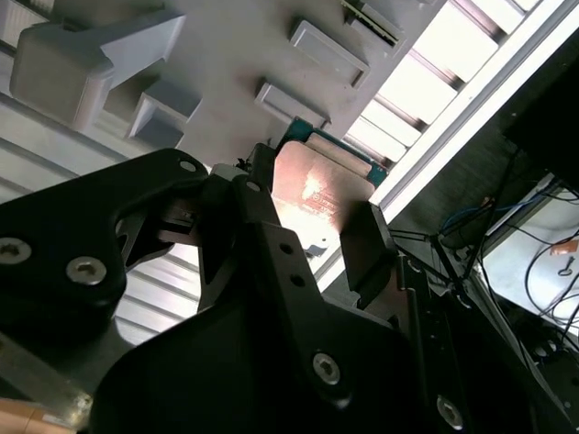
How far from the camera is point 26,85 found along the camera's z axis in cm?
13.2

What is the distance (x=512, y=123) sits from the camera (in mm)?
1140

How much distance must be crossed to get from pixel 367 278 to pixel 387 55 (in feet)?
0.613

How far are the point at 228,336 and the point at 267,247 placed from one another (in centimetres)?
2.3

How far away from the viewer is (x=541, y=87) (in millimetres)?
1078

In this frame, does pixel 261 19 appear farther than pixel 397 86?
No

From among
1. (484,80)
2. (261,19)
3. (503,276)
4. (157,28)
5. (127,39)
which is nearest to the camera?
(127,39)

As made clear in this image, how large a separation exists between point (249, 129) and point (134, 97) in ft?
0.294

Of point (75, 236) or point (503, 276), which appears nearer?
point (75, 236)

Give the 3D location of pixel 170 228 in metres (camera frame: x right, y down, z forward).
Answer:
(-0.036, 0.003, 0.109)

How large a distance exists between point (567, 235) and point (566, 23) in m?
1.239

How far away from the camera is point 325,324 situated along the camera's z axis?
0.072 m

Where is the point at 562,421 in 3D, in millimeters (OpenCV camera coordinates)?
(61, 45, 80)

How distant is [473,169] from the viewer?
4.061ft

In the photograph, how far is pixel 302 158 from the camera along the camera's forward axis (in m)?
0.138

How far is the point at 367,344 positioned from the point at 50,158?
1.071 ft

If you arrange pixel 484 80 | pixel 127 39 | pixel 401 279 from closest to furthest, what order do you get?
pixel 401 279
pixel 127 39
pixel 484 80

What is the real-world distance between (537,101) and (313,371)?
1.327 meters

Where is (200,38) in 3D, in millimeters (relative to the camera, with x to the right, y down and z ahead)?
(-61, -124, 249)

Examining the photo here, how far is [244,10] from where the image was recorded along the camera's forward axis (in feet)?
0.786

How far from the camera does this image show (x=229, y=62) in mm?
258

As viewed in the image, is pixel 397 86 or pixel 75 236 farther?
pixel 397 86

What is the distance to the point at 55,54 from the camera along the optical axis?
12.6 cm
